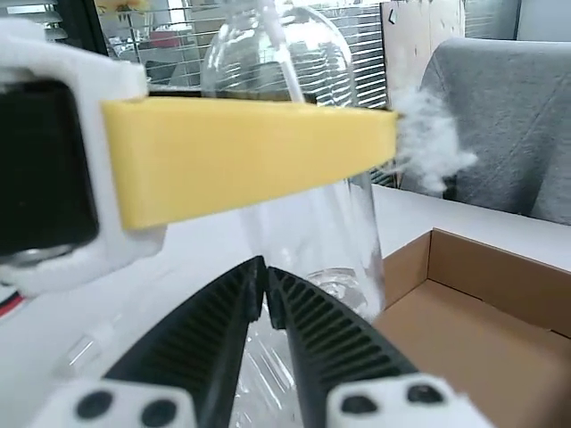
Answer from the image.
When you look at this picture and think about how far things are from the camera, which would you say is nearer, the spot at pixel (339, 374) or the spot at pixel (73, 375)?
the spot at pixel (339, 374)

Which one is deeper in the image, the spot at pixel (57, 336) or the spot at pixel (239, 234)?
the spot at pixel (239, 234)

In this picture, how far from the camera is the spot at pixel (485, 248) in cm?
approximately 30.1 centimeters

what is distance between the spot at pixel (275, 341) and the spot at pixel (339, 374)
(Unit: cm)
approximately 23.5 centimeters

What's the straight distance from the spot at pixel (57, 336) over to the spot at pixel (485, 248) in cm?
approximately 35.3 centimeters

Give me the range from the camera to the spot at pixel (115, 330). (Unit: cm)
approximately 33.9 centimeters

